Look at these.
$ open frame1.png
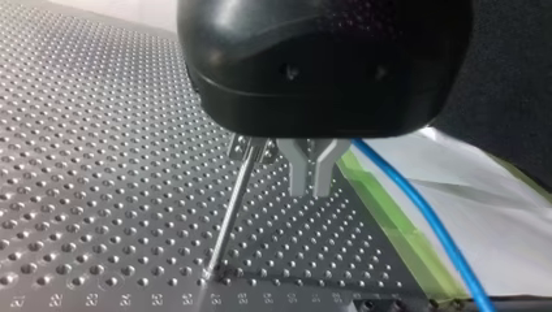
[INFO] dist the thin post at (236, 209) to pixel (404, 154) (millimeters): 464
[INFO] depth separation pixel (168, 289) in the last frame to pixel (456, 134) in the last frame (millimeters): 571
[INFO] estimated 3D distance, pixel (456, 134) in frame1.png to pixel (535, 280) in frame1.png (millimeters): 457
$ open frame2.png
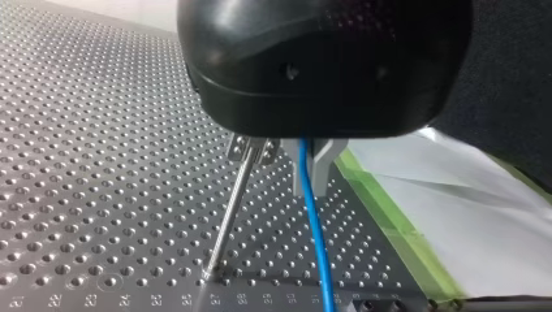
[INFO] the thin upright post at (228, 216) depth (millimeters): 271
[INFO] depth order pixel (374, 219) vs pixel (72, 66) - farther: pixel (72, 66)
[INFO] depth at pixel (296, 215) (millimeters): 398
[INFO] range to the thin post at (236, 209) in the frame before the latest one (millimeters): 270
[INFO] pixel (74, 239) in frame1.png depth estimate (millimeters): 285
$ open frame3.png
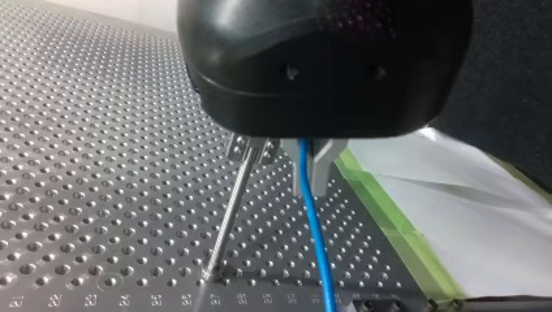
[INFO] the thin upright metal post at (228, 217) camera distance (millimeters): 272
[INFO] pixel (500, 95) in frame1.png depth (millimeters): 774
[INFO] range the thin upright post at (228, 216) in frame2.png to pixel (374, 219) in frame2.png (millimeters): 221
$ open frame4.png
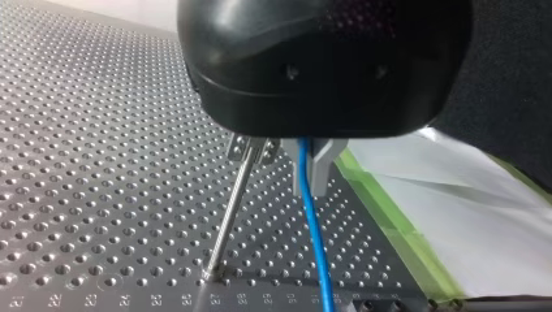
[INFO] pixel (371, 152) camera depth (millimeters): 611
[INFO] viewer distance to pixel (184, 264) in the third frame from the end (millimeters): 298
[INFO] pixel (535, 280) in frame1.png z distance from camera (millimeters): 445
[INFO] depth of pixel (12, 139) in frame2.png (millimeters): 357
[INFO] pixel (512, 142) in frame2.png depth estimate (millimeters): 782
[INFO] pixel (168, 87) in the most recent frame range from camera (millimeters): 567
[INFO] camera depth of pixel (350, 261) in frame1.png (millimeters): 363
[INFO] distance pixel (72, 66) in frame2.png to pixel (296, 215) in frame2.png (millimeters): 365
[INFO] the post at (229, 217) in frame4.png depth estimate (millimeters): 271
